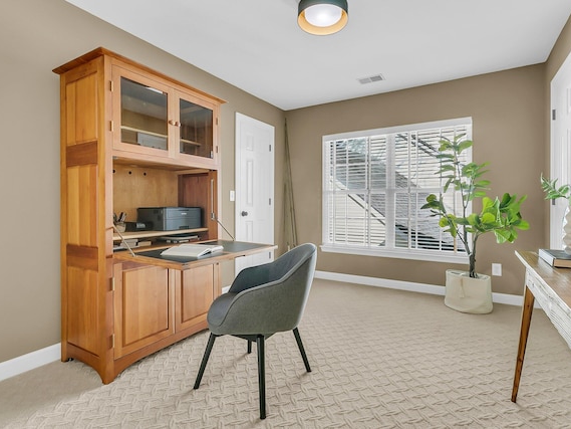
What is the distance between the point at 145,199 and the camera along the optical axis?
2733 mm

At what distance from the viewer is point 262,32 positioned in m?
2.65

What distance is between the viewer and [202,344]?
98.0 inches

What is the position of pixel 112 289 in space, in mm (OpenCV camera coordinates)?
(-1120, 489, 2013)

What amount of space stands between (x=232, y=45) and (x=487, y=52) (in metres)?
2.47

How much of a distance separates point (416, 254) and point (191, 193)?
2.80 metres

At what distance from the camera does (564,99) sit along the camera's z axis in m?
2.63

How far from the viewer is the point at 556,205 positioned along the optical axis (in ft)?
9.31

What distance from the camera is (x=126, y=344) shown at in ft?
6.90

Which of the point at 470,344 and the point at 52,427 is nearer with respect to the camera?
the point at 52,427

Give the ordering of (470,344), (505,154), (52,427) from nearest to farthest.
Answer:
(52,427) → (470,344) → (505,154)

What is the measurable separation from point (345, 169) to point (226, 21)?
251 centimetres

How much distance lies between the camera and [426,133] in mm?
3773

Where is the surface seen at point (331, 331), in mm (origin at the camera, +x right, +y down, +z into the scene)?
(416, 1044, 2729)

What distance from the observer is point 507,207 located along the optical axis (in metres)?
2.93

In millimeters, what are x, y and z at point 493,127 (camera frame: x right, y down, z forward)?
(2347, -985, 3389)

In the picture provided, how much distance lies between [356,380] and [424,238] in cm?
238

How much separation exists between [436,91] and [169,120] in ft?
10.3

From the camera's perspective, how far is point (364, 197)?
4.25 meters

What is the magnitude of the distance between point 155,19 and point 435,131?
3.20 m

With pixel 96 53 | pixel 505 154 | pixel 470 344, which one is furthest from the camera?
pixel 505 154

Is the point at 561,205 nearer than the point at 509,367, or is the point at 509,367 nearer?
the point at 509,367

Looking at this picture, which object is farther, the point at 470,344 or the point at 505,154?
the point at 505,154
